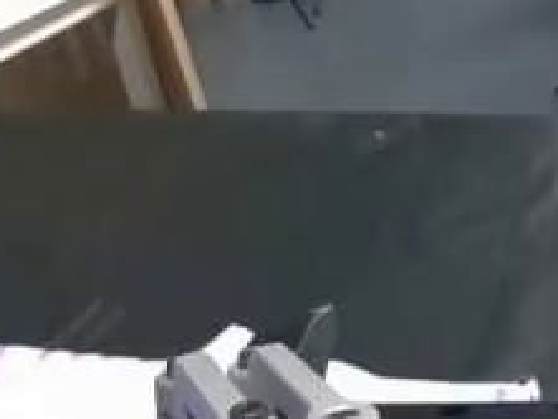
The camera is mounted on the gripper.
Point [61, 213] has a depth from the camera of 23.2in.
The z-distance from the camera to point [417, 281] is 17.0in.
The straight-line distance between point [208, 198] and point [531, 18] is 107.4in.
